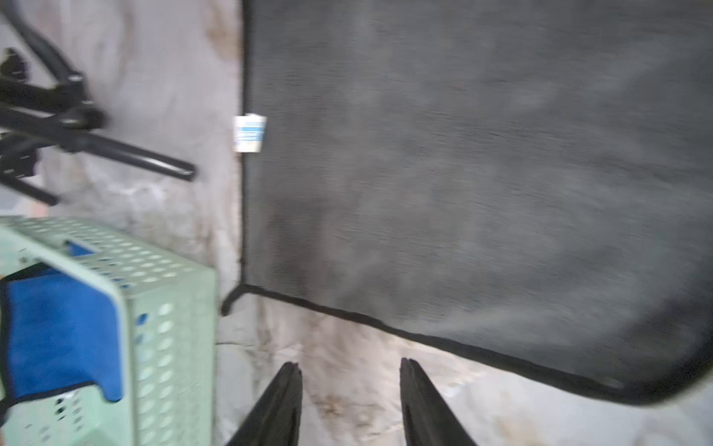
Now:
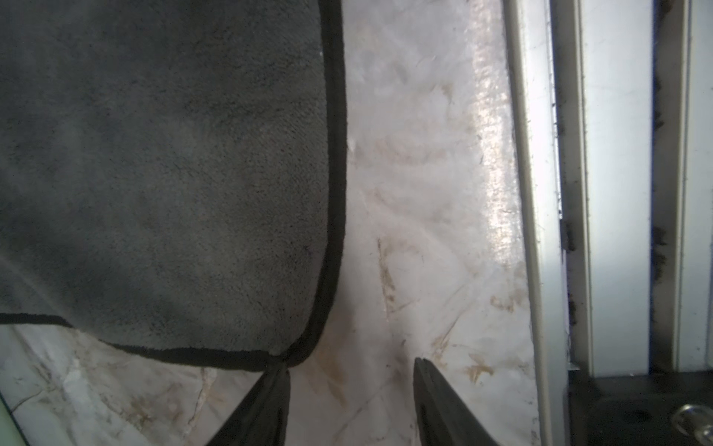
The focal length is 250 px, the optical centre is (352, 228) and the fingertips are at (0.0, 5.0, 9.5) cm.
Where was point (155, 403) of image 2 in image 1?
[349, 407]
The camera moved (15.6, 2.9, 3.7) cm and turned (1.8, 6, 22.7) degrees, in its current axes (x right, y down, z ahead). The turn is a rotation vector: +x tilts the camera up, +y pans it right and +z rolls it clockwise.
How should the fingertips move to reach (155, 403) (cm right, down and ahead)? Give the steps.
In image 1: (349, 407)
Lens distortion: small
Without the rotation = (349, 407) rotated by (-1.8, -6, -22.7) degrees = (395, 410)
Disparity in x = 395 - 155 = 240 px
Pixels from centre = 395 - 352 = 43 px
Depth = (focal length * move right - pixels from centre * move ahead) / disparity = (250 * 15.6 - 43 * 3.7) / 240 = (3900 - 159.1) / 240 = 3740.9 / 240 = 15.6 cm
Right of the camera ~ -12.4 cm
Down from the camera ~ 10.2 cm
Offset = (right, down, depth) - fingertips = (-12.4, 10.2, 15.6) - (0.0, 5.0, 9.5) = (-12.4, 5.2, 6.1) cm
Between the fingers? no
